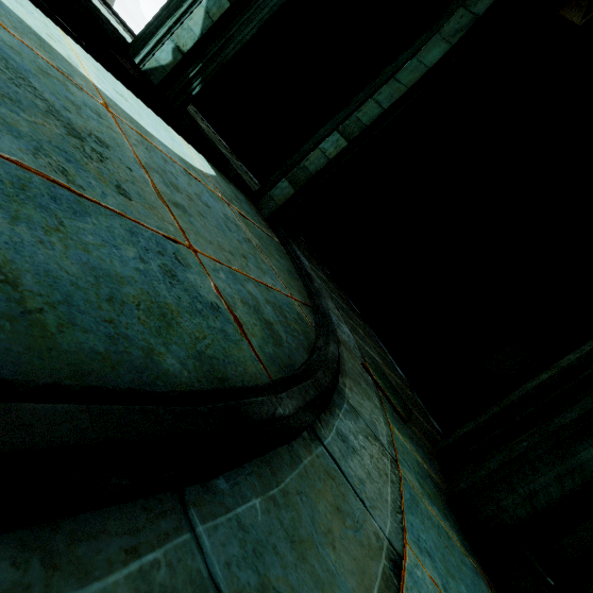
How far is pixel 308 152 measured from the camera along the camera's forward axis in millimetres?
6344

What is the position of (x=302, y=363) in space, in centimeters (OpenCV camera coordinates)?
(4, 47, 234)

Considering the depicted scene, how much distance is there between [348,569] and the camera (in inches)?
44.3

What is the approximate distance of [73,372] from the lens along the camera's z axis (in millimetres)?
900

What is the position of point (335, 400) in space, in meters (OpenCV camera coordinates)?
(0.26, 0.69, 2.24)

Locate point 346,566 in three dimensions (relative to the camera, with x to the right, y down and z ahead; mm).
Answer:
(173, 922, 1127)

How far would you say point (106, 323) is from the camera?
1.12m

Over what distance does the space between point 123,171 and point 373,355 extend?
4215mm

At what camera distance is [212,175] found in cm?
480

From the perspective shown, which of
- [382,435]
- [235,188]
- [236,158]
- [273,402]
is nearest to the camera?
[273,402]

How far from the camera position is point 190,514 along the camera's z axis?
798mm

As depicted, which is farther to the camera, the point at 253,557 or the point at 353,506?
the point at 353,506

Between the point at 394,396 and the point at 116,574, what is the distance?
3638 mm

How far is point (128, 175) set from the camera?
7.18 feet

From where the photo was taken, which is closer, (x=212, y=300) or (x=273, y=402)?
(x=273, y=402)

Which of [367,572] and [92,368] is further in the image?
[367,572]

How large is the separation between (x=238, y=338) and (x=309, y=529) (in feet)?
3.25

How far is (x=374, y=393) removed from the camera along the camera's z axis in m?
3.40

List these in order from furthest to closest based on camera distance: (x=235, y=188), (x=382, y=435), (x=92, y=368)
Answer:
(x=235, y=188) > (x=382, y=435) > (x=92, y=368)

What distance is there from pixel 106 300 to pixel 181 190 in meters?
2.01

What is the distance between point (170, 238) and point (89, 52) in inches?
232

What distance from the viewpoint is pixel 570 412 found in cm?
280

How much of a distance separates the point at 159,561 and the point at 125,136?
2.92 m
